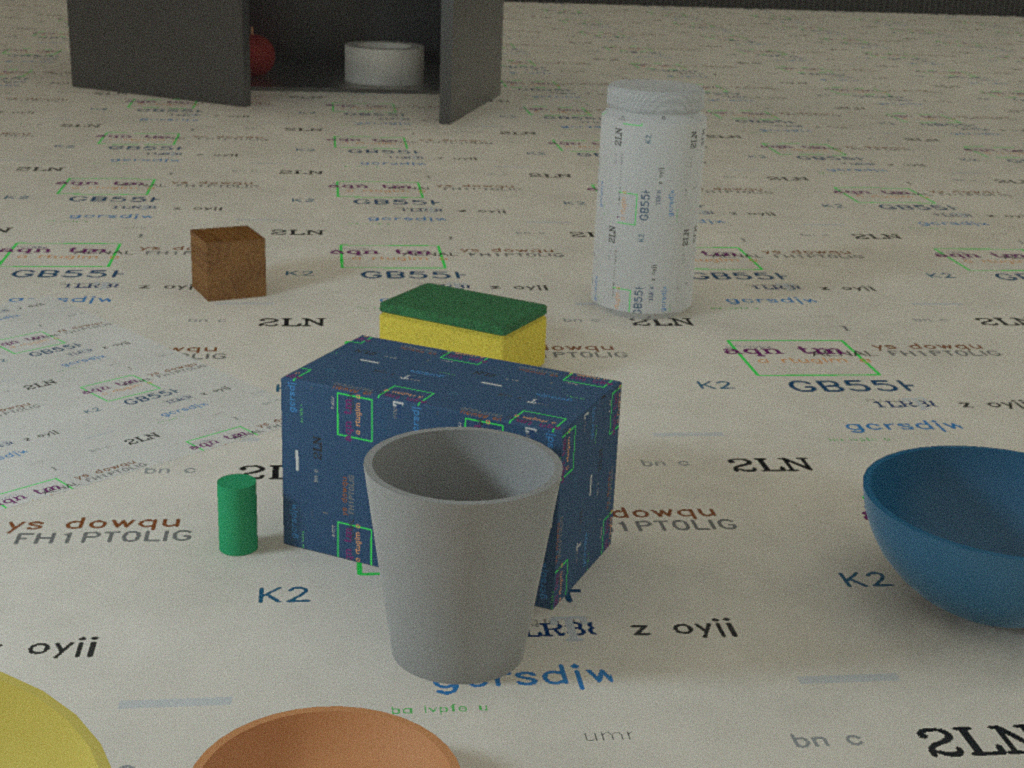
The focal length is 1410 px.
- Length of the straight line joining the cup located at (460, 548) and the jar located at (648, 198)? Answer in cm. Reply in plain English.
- The cup located at (460, 548) and the jar located at (648, 198) sit about 48.5 centimetres from each other.
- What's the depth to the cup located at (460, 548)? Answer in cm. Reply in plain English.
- The z-distance from the camera to the cup located at (460, 548) is 48.9 centimetres.
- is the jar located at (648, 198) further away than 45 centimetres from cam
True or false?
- True.
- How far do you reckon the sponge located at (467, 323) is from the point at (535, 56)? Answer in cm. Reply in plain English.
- The estimated distance from the point at (535, 56) to the sponge located at (467, 323) is 164.8 centimetres.
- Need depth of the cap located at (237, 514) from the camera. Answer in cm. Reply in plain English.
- In camera coordinates, the cap located at (237, 514) has a depth of 59.9 centimetres.
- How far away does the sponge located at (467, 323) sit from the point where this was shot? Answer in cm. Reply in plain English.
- The distance between the lens and the sponge located at (467, 323) is 81.3 centimetres.
